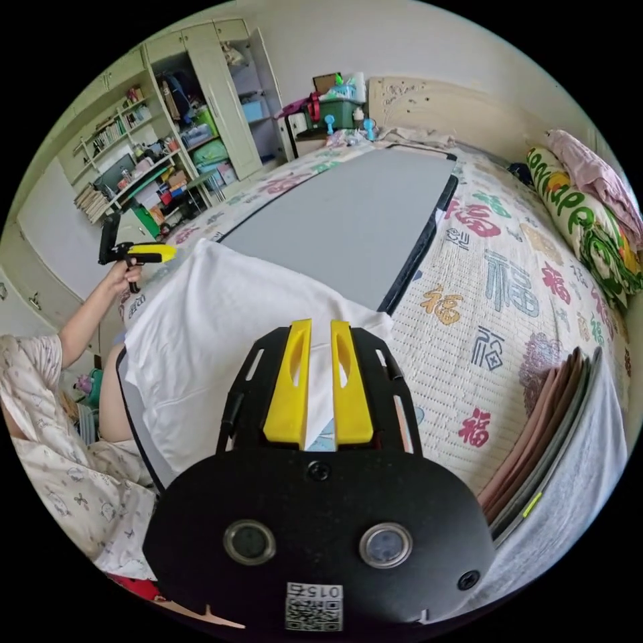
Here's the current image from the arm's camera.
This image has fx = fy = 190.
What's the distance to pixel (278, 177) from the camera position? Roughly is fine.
71 centimetres
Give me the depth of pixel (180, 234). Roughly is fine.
61 centimetres
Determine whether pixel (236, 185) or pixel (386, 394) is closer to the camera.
pixel (386, 394)
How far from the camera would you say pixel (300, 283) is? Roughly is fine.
29 centimetres
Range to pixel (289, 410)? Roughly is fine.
7 centimetres
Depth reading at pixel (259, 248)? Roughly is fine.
38 centimetres
